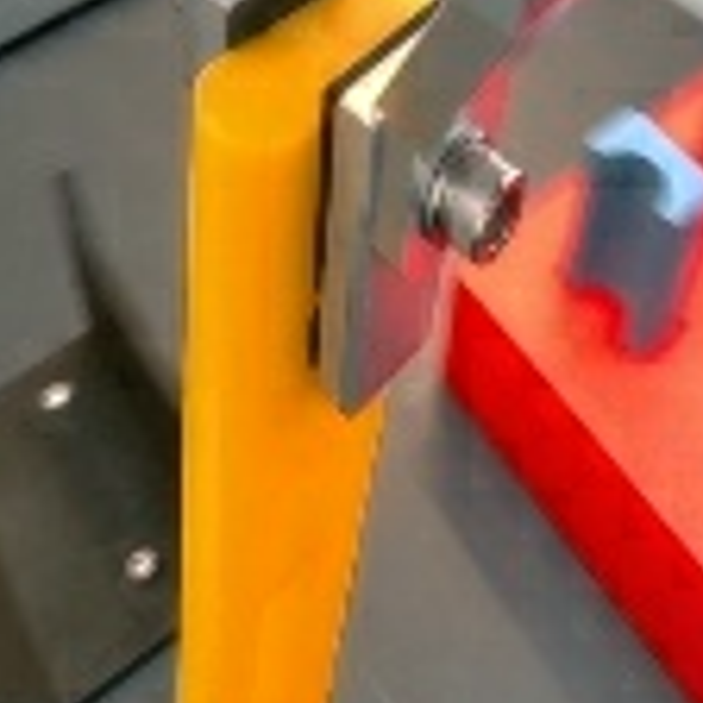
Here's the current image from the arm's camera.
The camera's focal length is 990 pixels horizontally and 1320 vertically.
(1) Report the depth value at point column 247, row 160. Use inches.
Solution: 4.9 inches, roughly.
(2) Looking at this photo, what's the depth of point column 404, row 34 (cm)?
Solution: The depth is 13.6 centimeters.
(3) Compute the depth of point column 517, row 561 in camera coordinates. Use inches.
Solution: It's 15.2 inches away.
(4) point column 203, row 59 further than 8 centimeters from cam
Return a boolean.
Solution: True
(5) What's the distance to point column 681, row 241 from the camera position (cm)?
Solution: I'd say 34.5 centimeters.
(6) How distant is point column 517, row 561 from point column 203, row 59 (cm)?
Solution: Looks like 28.2 centimeters.
